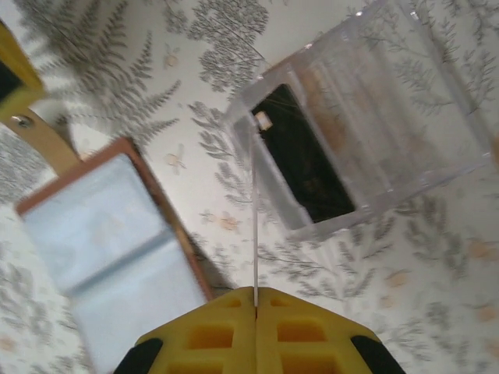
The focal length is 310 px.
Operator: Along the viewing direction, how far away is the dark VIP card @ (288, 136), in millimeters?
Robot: Approx. 188 millimeters.
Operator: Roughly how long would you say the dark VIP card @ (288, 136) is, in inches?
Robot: Approx. 3.4 inches.
